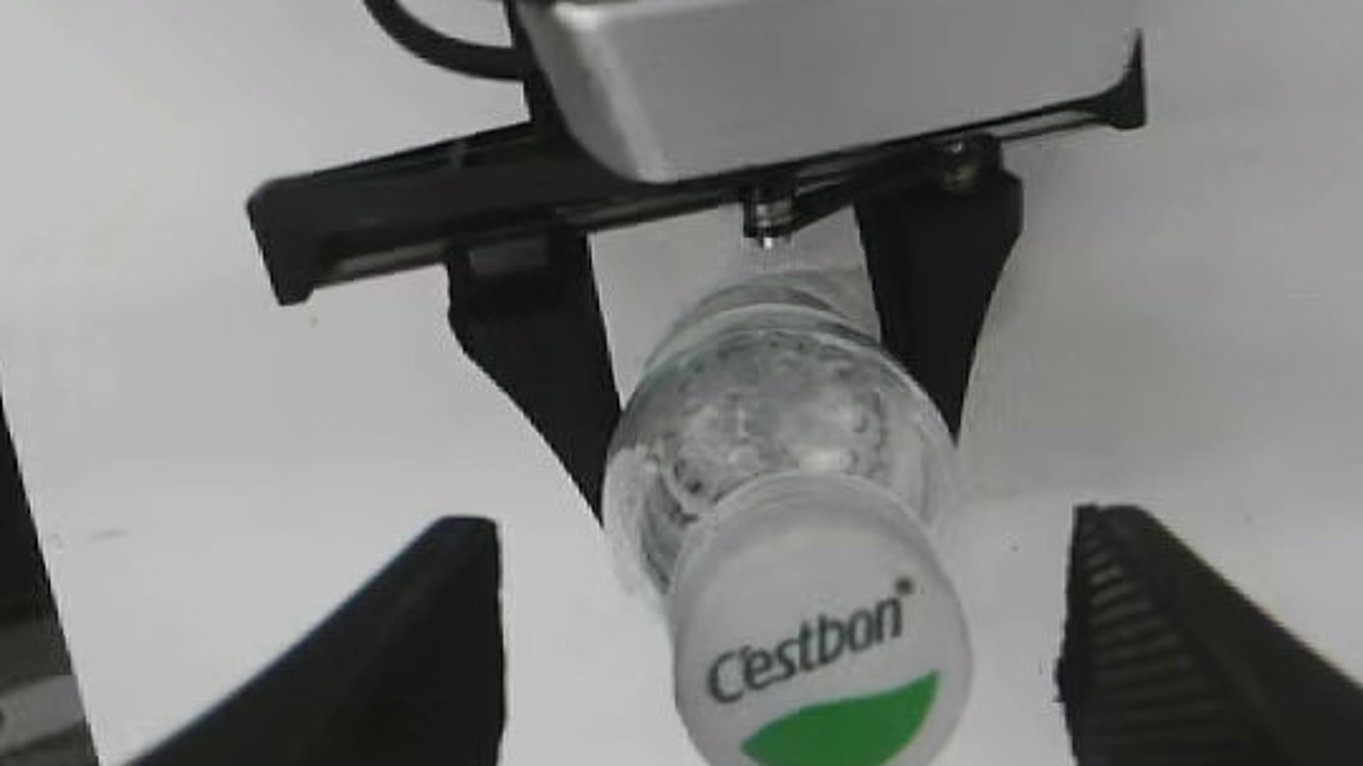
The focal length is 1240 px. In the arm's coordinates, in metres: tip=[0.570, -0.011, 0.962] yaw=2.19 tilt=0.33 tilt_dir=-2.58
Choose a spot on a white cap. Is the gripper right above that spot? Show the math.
White cap: at (818, 671)
Going straight down, the gripper lands at: (793, 605)
Offset right in the image ~ 0.003 m
Offset up in the image ~ -0.007 m
Image right, in the arm's axes = (cos(yaw), sin(yaw)) = (cos(2.19), sin(2.19)) = (-0.580, 0.814)
Image up, in the arm's axes = (-sin(yaw), cos(yaw)) = (-0.814, -0.580)
Move = offset right * image right + offset up * image up = 0.003 * (-0.580, 0.814) + (-0.007) * (-0.814, -0.580) = (0.004, 0.007) m
Goal = tip + move = (0.570, -0.011) + (0.004, 0.007) = (0.574, -0.004) m
Distance to move = sqrt(0.004**2 + 0.007**2) = 0.008 m
Lined up (within 0.02 m)? 0.008 < 0.02, so yes
